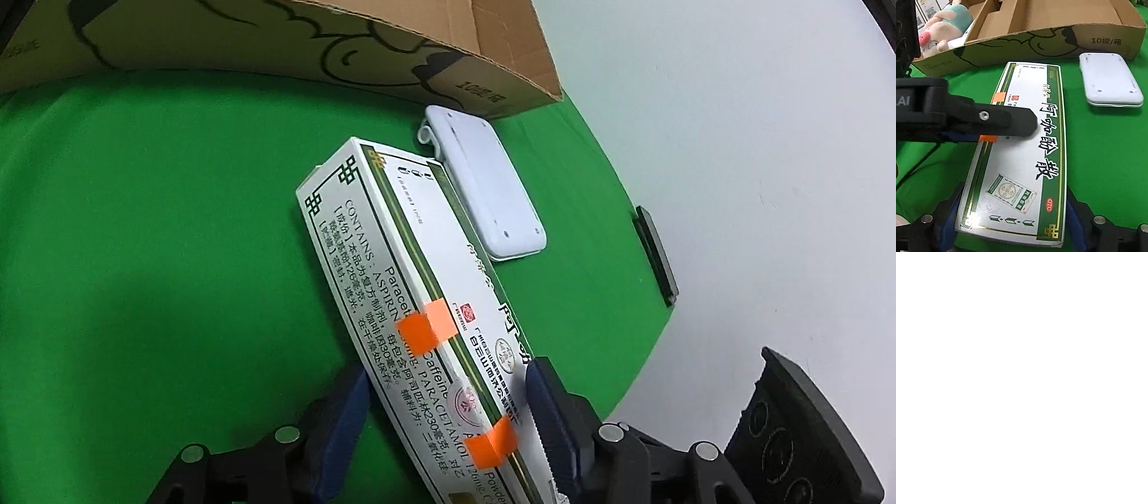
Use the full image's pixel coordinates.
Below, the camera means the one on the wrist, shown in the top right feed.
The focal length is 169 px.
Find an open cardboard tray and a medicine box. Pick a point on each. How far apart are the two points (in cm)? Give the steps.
Open cardboard tray: pixel (1066, 41), depth ≈ 19.6 cm
Medicine box: pixel (1019, 159), depth ≈ 10.7 cm
Difference across the image ≈ 16.5 cm
Depth difference = 19.6 − 10.7 = 8.9 cm
Distance = √(difference across the image² + depth difference²) = √(16.5² + 8.9²) = 18.7 cm
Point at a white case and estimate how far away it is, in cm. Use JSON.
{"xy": [1110, 82], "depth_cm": 15.0}
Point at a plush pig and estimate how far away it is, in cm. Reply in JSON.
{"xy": [940, 30], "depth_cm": 27.2}
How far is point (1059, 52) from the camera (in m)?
0.219
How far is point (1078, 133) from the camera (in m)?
0.159
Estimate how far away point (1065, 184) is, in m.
0.097
